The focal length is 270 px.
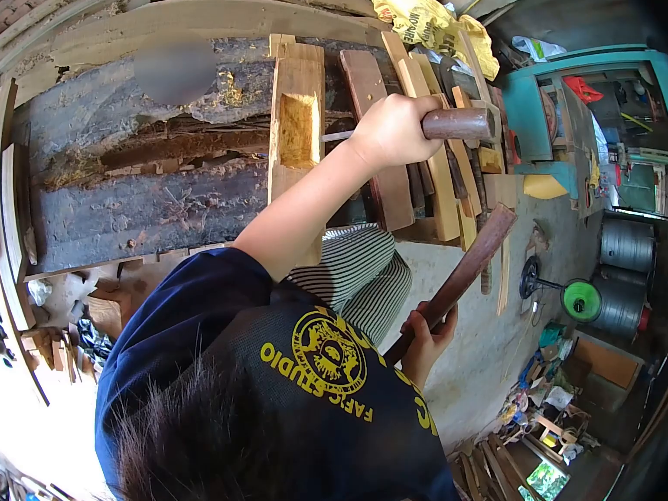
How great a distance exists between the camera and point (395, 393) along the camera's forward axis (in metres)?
0.24

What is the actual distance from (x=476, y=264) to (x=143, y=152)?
2.315 ft

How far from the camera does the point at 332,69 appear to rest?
0.43 metres

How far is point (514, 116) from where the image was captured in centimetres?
124.5

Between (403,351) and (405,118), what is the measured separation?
13.74 inches

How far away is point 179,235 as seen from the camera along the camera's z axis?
388mm

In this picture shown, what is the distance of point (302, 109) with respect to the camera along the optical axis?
405 millimetres

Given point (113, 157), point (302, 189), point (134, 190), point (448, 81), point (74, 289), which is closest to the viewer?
point (302, 189)

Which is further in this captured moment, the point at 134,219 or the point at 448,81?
the point at 448,81

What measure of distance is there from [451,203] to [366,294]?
11.54 inches

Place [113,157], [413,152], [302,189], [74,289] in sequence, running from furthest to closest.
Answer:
[74,289] → [113,157] → [302,189] → [413,152]

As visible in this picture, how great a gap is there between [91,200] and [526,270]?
281.8cm

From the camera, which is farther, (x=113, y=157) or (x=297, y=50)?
(x=113, y=157)

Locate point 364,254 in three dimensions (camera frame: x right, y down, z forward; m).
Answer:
(0.072, 0.009, 0.630)

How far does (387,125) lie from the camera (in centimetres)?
26.0

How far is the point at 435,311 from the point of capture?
376 millimetres

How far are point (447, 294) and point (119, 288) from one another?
122.6 cm

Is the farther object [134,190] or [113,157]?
[113,157]

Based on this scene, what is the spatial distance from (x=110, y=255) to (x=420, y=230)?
0.86 m

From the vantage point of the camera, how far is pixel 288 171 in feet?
1.29

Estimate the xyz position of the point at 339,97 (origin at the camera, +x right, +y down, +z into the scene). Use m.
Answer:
(0.017, -0.293, 0.453)

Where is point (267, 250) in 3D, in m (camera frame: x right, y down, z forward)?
(-0.078, 0.000, 0.306)

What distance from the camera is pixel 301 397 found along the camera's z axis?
0.17 meters
